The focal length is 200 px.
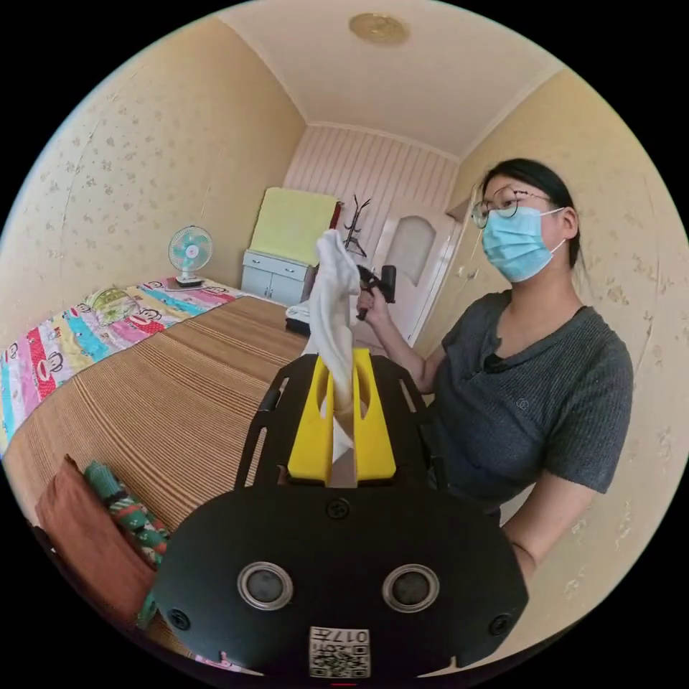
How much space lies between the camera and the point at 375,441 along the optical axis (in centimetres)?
7.1

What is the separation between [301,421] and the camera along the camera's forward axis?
0.077 meters

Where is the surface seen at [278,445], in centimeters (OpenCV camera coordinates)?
(-2.5, 3.4, 6.8)

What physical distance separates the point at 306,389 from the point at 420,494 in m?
0.064

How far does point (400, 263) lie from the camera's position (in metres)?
2.401

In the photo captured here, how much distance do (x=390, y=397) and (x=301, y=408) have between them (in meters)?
0.039

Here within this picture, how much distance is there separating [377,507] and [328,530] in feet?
0.049

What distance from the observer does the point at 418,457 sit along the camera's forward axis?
6.5cm

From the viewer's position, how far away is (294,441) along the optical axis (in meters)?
0.070

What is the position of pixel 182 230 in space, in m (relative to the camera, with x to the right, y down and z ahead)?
(-1.265, -0.933, 1.065)

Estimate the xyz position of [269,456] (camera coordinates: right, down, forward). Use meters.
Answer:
(-0.028, 0.037, 0.064)

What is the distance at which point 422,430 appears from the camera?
7.4 cm

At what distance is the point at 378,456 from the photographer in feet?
0.217

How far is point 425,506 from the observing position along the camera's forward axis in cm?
4.5

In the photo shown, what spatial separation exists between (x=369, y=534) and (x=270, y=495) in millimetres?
30

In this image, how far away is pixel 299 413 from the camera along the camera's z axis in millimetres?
80
